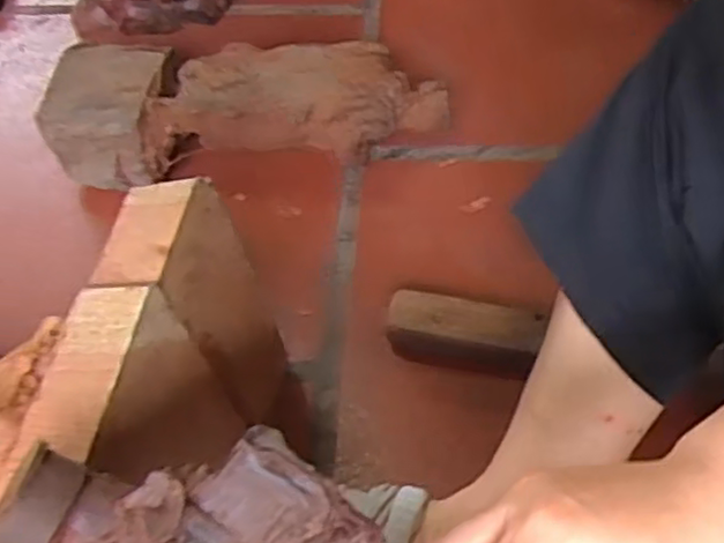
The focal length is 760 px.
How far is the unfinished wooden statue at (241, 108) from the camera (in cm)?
75.9
